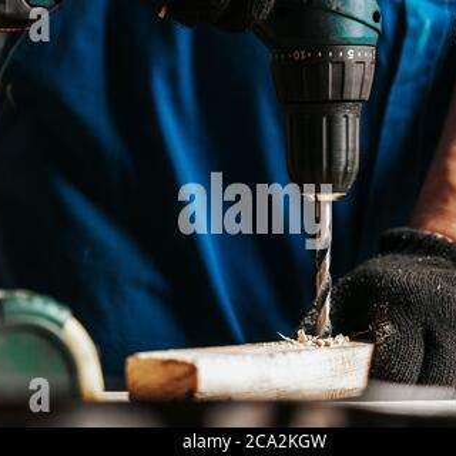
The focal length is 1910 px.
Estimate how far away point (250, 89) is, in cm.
125.4
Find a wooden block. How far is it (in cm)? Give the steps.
Location: (251, 374)
Edges: (126, 376), (368, 368)
Size in the image = sqrt((368 - 126)**2 + (376 - 368)**2) = 242 px
True size ~ 11.9 cm
Depth = focal length * true size / size in the image = 1910 * 11.9 / 242 = 93.9 cm
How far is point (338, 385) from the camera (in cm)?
97.6
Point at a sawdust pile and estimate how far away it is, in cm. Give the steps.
Location: (317, 339)
Edges: (282, 338), (349, 341)
Size in the image = sqrt((349 - 282)**2 + (341 - 338)**2) = 67 px
True size ~ 3.6 cm
Depth = focal length * true size / size in the image = 1910 * 3.6 / 67 = 102.6 cm
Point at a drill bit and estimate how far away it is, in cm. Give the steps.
Location: (324, 268)
Edges: (322, 337), (324, 201)
Size in the image = sqrt((324 - 322)**2 + (337 - 201)**2) = 136 px
True size ~ 7.4 cm
Depth = focal length * true size / size in the image = 1910 * 7.4 / 136 = 103.9 cm
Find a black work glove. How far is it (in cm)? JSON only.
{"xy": [428, 314], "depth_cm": 102.3}
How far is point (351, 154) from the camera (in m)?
1.02
